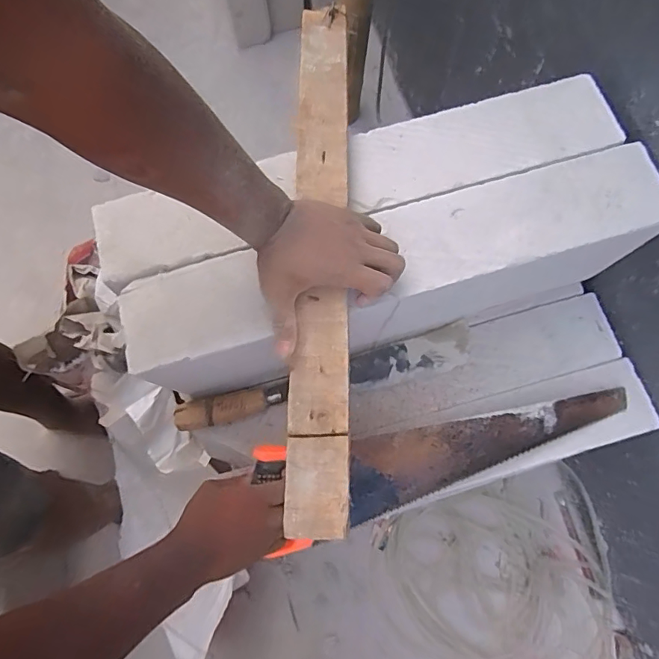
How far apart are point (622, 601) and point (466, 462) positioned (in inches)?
21.88

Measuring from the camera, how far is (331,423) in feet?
1.415

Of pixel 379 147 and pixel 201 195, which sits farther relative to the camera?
pixel 379 147

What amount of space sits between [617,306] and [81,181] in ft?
5.491

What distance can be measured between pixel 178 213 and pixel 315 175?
160 mm

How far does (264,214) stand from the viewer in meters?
0.415

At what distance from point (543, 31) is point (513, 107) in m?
0.190

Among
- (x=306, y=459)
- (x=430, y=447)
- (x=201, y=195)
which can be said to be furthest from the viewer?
(x=430, y=447)

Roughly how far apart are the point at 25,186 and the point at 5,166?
85mm

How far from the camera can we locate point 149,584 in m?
0.427

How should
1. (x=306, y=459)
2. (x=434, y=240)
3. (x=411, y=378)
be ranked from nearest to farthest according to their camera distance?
(x=306, y=459)
(x=434, y=240)
(x=411, y=378)

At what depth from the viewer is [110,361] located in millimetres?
747

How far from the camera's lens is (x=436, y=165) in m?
0.517

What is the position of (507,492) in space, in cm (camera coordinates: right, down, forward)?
(35.3, 32.2, 98.7)

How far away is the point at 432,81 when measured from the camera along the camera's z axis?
1050 millimetres

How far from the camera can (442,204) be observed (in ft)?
1.661

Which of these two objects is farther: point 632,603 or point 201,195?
point 632,603

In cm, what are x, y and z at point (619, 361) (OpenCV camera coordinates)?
(38.8, 4.1, 65.8)

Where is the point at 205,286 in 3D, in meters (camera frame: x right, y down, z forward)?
(-0.130, -0.046, 0.498)

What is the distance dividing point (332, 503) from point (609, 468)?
58.0 centimetres

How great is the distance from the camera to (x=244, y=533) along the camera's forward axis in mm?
483

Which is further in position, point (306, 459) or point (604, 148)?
point (604, 148)

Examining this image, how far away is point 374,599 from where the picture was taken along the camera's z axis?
0.991m
